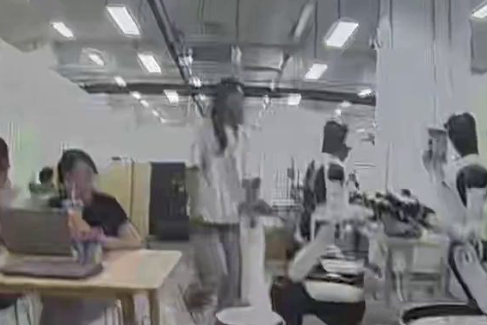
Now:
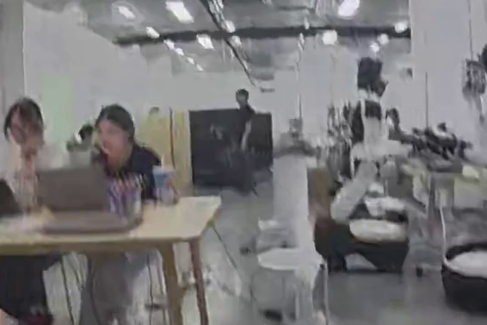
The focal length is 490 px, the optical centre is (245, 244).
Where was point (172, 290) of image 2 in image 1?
out of view
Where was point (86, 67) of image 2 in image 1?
[51, 111]
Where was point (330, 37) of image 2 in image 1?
[295, 100]
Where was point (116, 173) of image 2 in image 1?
[78, 218]
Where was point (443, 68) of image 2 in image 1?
[406, 135]
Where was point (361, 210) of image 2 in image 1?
[318, 271]
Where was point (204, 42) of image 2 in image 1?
[170, 96]
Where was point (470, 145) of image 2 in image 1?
[432, 211]
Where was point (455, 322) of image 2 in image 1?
out of view
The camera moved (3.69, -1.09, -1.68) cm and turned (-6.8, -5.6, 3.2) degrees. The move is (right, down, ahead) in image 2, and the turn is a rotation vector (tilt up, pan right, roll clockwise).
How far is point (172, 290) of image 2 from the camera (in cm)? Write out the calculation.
In image 1: out of view, so can't triangulate
Depth ≈ 165.9 cm
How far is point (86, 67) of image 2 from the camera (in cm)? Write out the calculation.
In image 1: (51, 111)
Lens distortion: too large to triangulate
Depth ≈ 779.5 cm
